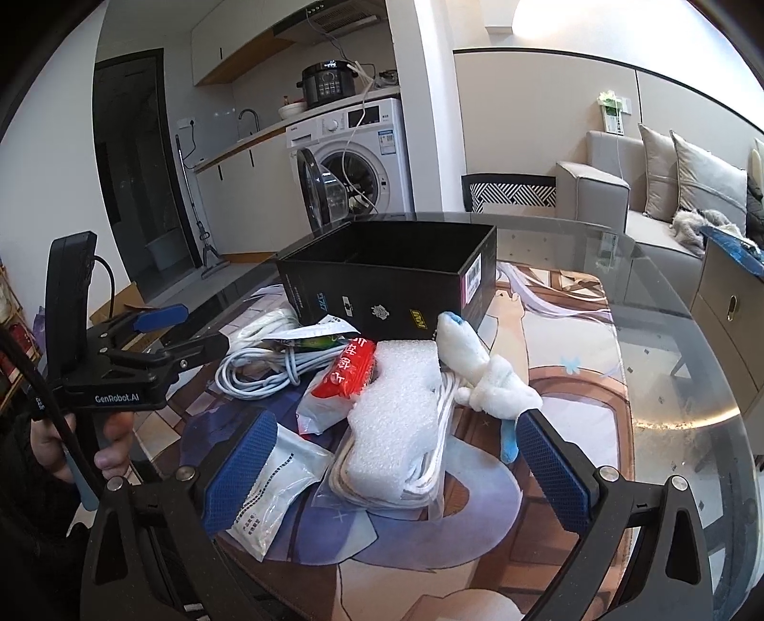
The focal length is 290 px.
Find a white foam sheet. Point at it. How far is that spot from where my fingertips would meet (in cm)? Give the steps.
Where the fingertips would meet: pixel (399, 411), depth ≈ 12.9 cm
White foam sheet: pixel (394, 417), depth ≈ 12.8 cm
Forward = object depth - fingertip depth = 12.8 - 12.9 = -0.1 cm
Right of the fingertips ≈ -0.2 cm
Down from the fingertips ≈ 0.2 cm
Distance = sqrt(forward^2 + right^2 + down^2) = sqrt((-0.1)^2 + (-0.2)^2 + 0.2^2) = 0.3 cm
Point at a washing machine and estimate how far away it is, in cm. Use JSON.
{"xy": [375, 177], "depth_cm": 115.8}
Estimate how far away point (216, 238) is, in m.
2.008
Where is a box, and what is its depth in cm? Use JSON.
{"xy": [388, 277], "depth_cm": 19.7}
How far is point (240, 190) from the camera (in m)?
1.619
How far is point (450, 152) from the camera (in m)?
1.164
